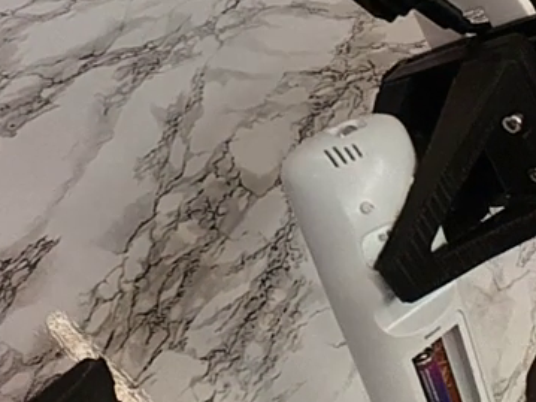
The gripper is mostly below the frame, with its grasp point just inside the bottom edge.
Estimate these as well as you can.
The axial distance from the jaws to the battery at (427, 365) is 42 mm.
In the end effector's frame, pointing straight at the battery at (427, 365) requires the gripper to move down.
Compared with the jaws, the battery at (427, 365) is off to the right.
